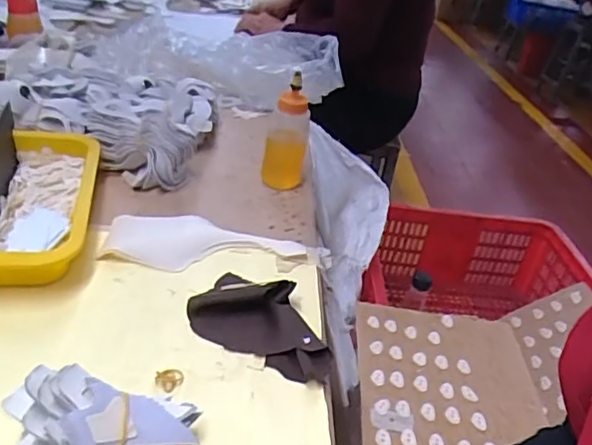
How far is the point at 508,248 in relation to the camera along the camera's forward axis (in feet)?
3.983

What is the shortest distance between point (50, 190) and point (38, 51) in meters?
0.432

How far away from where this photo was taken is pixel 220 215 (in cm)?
66.1

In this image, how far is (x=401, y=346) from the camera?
0.810 meters

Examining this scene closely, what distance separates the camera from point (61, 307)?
489mm

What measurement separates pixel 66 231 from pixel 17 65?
510mm

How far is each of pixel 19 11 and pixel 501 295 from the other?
1.176m

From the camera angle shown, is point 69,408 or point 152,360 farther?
point 152,360

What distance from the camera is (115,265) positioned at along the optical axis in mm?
541

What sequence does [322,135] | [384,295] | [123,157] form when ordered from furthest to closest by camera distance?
1. [384,295]
2. [322,135]
3. [123,157]

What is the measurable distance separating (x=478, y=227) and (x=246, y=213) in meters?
0.731

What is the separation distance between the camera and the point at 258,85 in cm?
99.0

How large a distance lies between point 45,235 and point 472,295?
960mm

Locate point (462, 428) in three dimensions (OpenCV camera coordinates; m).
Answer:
(0.201, 0.248, 0.696)

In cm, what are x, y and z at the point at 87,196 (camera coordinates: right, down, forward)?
(-21.5, -2.6, 59.3)

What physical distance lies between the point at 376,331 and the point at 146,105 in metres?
0.453

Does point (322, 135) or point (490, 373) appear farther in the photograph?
point (322, 135)

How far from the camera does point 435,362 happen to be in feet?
2.587

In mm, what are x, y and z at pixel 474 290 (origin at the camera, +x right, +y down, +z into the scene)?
(386, 147, 1249)

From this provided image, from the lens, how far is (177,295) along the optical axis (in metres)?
0.519

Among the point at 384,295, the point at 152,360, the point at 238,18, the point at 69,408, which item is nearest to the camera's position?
the point at 69,408

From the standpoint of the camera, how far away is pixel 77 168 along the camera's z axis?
2.108ft

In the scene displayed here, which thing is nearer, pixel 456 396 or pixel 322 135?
pixel 456 396
